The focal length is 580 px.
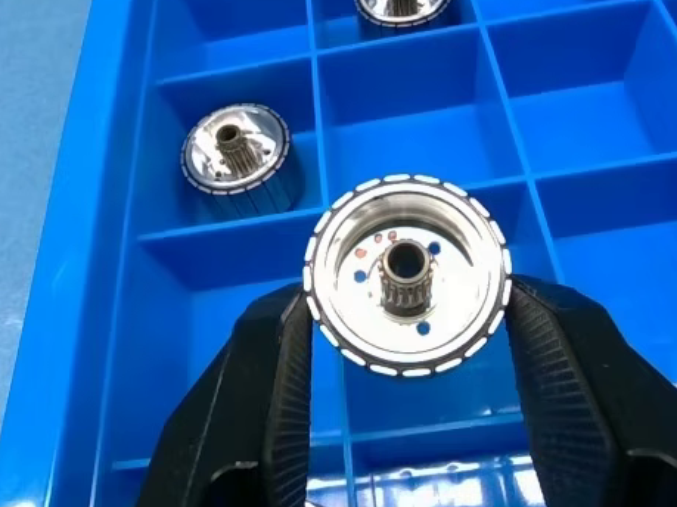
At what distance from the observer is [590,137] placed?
0.184m

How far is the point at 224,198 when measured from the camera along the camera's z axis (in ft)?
0.549

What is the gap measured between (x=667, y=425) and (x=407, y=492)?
90mm

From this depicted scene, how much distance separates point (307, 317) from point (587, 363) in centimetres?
5.2

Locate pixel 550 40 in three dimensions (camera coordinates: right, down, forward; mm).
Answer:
(67, -67, 177)

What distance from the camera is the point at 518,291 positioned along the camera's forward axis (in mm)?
102

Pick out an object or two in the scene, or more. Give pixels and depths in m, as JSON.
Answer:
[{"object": "metal roller", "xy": [409, 277], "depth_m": 0.105}]

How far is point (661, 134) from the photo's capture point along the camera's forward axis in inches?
6.74

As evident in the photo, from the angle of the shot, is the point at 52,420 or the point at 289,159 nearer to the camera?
the point at 52,420

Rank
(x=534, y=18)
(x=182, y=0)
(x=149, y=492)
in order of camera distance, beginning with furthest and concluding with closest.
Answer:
(x=182, y=0), (x=534, y=18), (x=149, y=492)

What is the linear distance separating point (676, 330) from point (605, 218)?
0.035 m

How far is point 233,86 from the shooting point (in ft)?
0.592

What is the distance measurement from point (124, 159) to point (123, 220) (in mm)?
17

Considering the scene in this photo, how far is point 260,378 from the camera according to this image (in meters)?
0.077

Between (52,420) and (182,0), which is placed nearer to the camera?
(52,420)

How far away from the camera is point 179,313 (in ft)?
0.536

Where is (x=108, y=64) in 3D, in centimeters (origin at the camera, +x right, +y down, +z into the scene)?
(-6.2, -5.2, 15.6)

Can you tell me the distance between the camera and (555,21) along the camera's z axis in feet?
0.564
